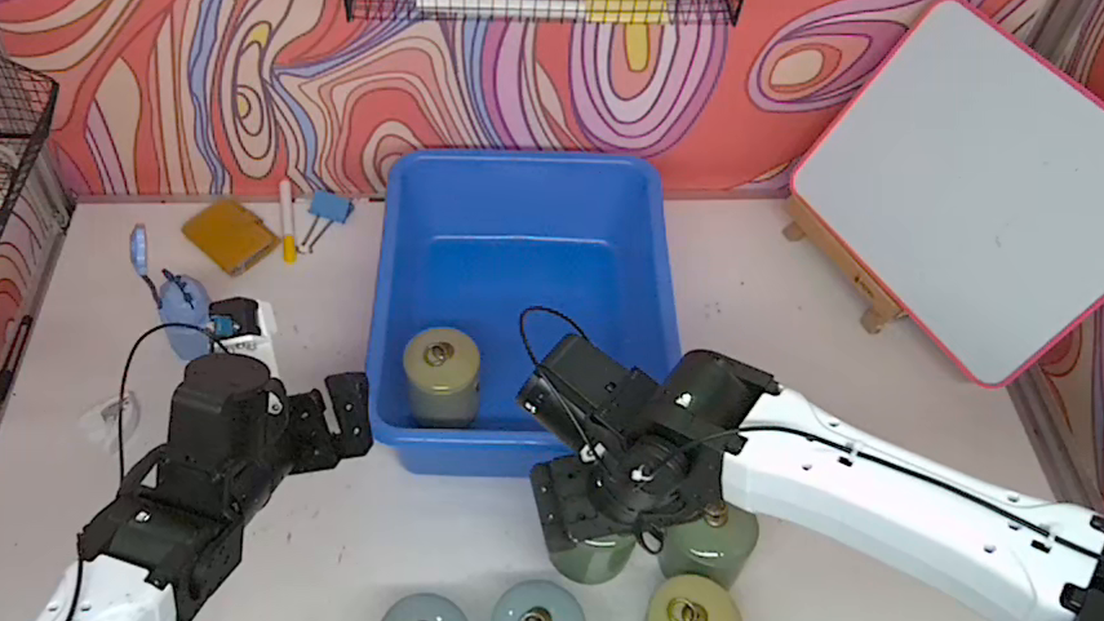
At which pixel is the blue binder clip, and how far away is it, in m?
(332, 209), 1.207 m
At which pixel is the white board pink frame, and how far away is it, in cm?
(1001, 218), 97.3 cm
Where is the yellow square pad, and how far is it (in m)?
(229, 231), 1.178 m
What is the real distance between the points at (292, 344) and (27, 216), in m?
0.41
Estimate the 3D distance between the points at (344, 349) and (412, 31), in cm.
37.2
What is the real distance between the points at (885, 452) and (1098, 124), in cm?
60.0
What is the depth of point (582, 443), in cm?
62.9
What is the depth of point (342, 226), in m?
1.20
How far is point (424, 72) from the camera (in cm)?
113.1
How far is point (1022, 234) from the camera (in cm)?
97.4
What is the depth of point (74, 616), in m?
0.52
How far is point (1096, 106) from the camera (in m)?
0.91
